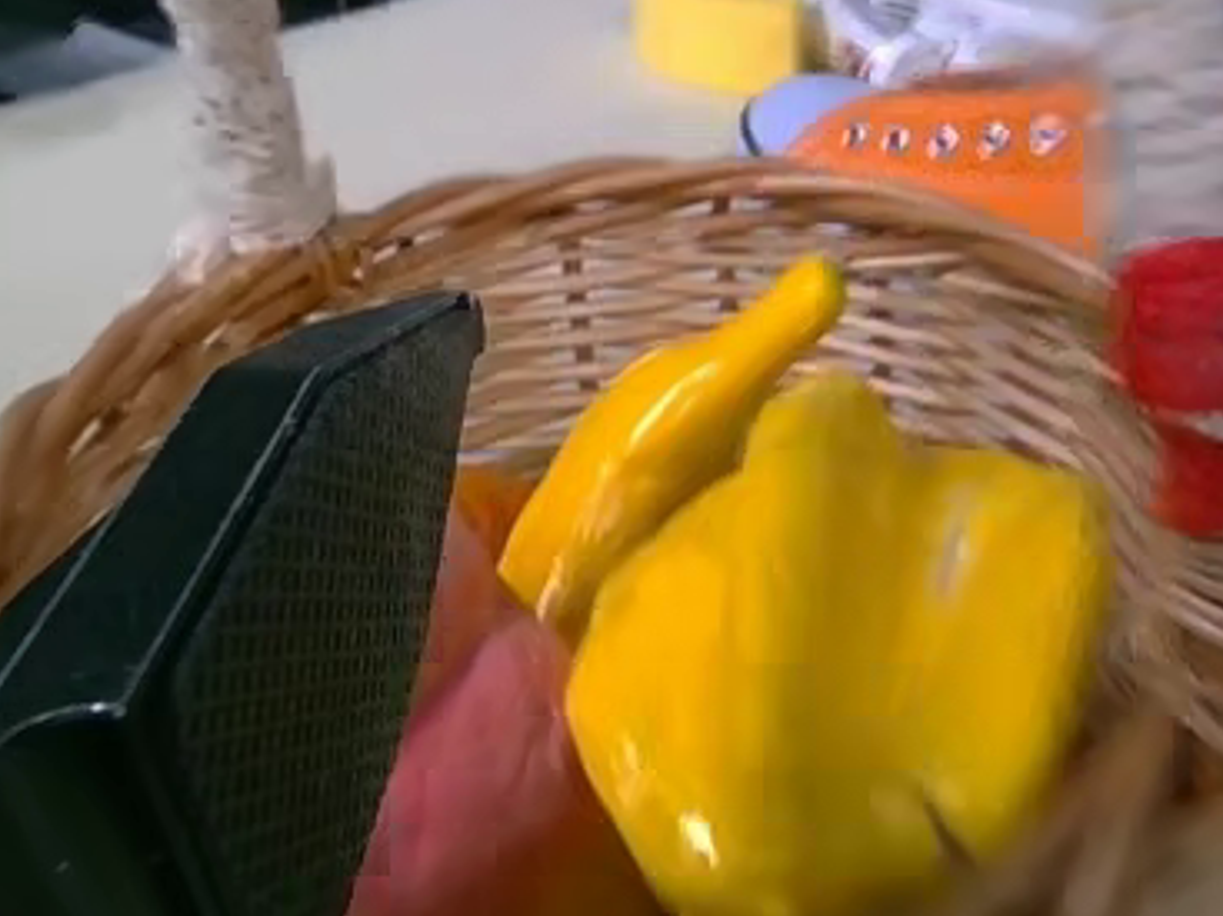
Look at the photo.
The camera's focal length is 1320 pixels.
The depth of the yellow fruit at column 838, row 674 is 15 cm.
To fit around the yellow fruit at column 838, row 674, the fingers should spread 8 cm.
